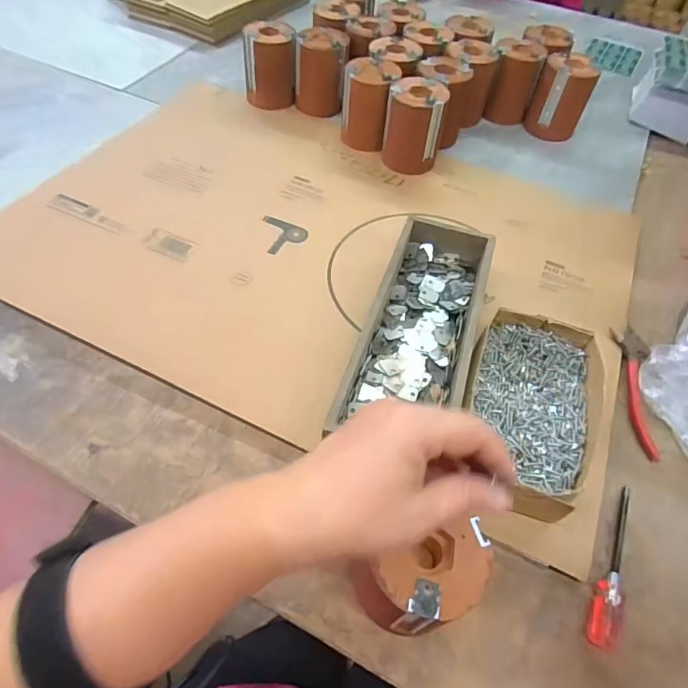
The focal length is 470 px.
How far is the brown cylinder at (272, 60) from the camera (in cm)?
73.3
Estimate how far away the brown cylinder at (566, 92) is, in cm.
72.5
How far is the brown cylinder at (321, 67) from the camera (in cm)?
73.5
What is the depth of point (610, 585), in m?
0.37
